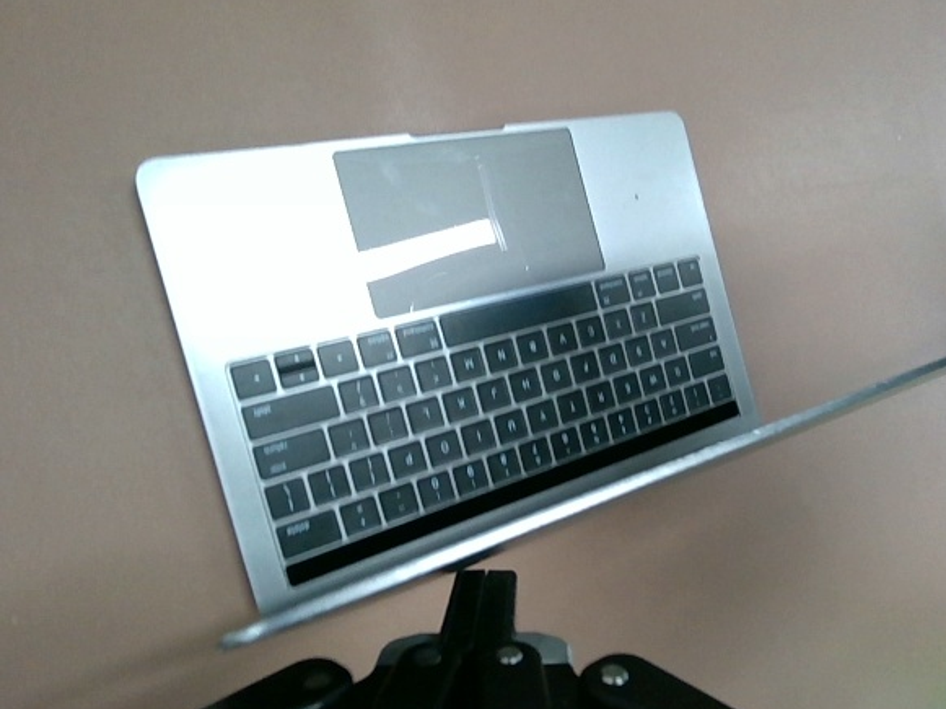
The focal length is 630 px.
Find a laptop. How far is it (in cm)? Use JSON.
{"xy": [458, 338], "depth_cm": 32.4}
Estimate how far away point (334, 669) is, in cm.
11.4
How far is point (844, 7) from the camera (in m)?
0.472
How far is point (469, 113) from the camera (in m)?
0.339
